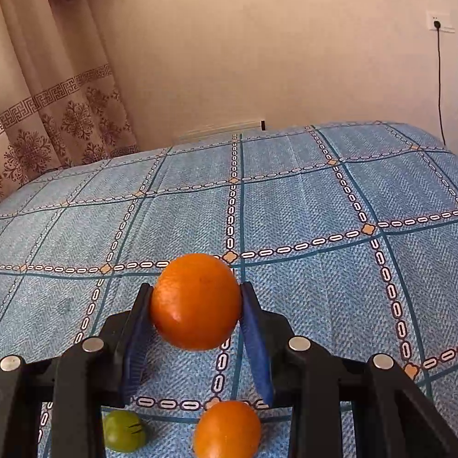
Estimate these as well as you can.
What would you say the width of the smooth orange seen at [194, 301] is, in millimetres? Tell me briefly.
About 35 mm, judging by the image.
Of the smooth orange seen at [194, 301] and the green tomato seen at [125, 435], which sits deeper in the scene? Answer in a sentence.
I'd go with the green tomato.
Kindly provide the distance between the smooth orange seen at [194, 301] and the blue checked bedspread seen at [364, 233]. (Unit: millimetres) Answer in a sentence.
The distance is about 189 mm.
How far into the scene is the blue checked bedspread, counting from the camera, in millimetres? Answer in a sentence.
That's 218 mm.
